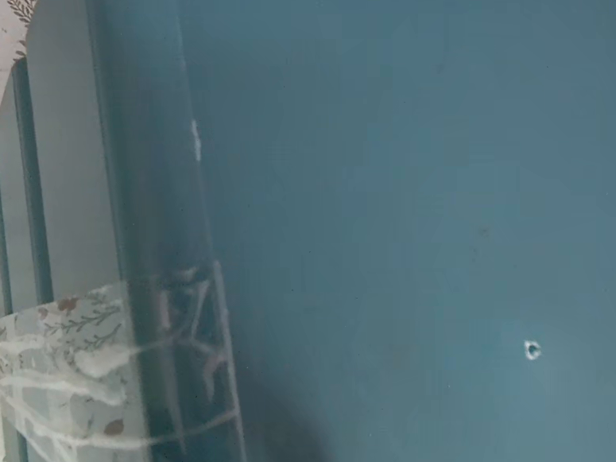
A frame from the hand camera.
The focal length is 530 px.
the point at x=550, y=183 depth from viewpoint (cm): 15.5
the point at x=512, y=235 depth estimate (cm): 14.4
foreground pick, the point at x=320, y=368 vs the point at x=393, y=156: point at x=320, y=368
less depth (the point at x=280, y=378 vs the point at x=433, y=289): point at x=280, y=378
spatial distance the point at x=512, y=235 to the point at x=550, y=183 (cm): 2.0
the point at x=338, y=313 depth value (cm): 11.0
